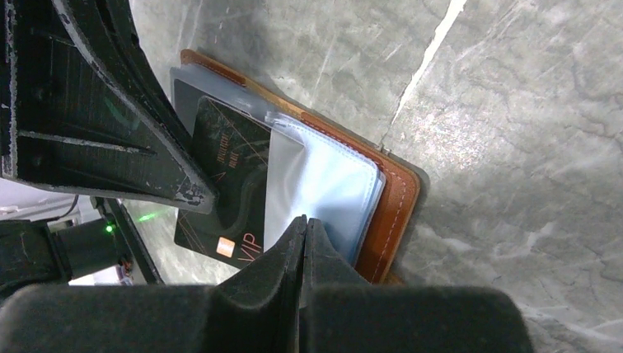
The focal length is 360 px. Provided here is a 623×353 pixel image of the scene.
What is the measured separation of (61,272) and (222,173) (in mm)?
348

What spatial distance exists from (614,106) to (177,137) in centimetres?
15.2

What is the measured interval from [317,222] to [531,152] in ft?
0.24

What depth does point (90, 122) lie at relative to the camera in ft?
0.50

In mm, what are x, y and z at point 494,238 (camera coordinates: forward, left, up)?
(99, -52, -18)

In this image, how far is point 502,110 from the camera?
3.55 inches

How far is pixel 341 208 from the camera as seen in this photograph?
0.439 feet

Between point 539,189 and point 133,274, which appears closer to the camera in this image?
point 539,189

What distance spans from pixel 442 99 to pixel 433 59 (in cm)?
1.2

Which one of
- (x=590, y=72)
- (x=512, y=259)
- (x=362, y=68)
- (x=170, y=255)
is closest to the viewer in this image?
(x=590, y=72)

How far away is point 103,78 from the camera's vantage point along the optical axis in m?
0.14

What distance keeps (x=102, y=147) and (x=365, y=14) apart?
0.389ft

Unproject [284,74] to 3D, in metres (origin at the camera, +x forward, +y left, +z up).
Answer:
(0.151, 0.011, 0.043)

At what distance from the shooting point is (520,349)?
0.096 ft

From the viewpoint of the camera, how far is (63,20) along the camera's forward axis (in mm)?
126

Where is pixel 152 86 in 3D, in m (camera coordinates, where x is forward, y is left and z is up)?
(0.161, 0.070, 0.040)

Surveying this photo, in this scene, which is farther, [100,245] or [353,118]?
[100,245]

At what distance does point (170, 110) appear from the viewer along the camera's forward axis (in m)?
0.17

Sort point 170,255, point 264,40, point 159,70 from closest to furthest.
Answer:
point 264,40
point 159,70
point 170,255

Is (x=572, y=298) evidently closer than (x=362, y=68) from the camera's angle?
Yes

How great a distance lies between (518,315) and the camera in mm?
32

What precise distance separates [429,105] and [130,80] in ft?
0.39

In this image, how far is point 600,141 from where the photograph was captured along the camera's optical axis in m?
0.08
